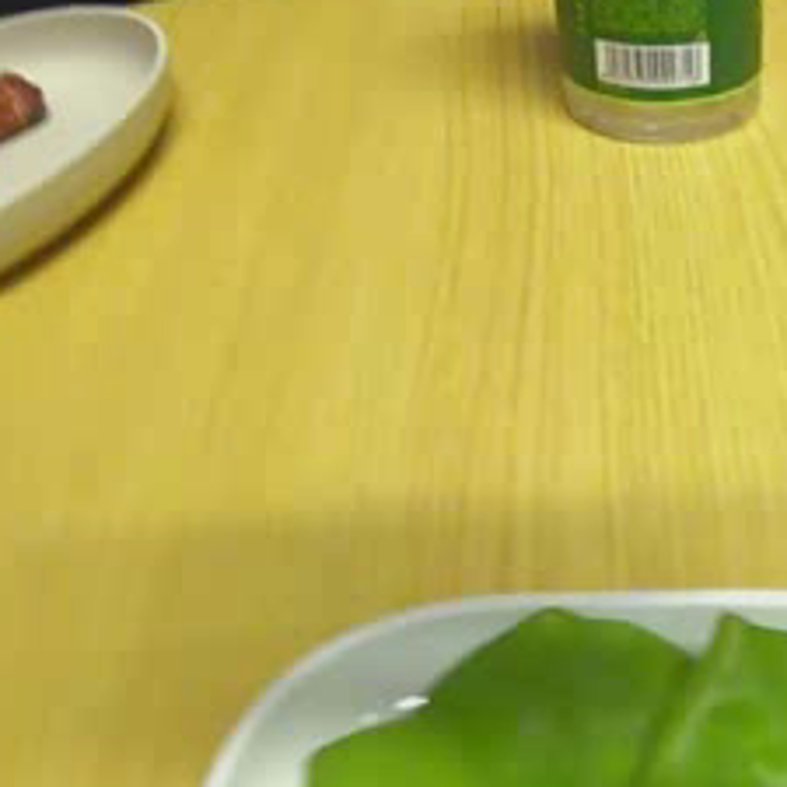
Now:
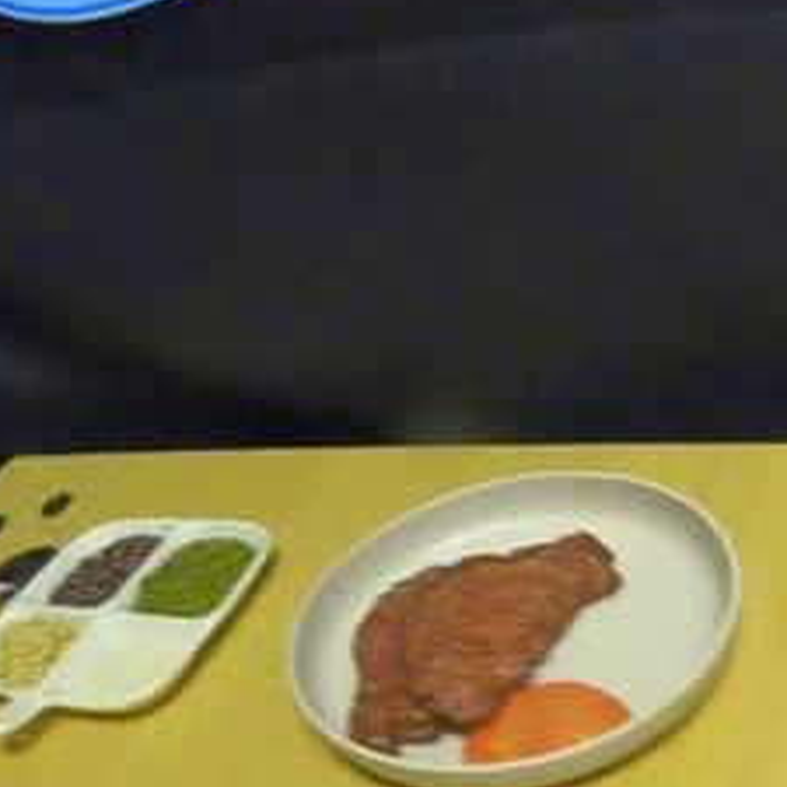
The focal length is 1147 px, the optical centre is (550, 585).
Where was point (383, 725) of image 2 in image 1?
out of view
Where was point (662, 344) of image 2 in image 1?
out of view
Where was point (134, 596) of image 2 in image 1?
out of view
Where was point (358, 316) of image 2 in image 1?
out of view
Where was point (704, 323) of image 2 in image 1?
out of view
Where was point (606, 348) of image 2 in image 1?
out of view
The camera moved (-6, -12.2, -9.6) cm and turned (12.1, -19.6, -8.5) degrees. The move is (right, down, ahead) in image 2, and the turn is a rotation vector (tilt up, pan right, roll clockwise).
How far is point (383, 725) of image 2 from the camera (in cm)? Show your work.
Same point in image 1: out of view, so can't triangulate
Estimated depth ≈ 45.9 cm
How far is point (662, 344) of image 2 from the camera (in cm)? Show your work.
Same point in image 1: out of view, so can't triangulate
Estimated depth ≈ 62.8 cm
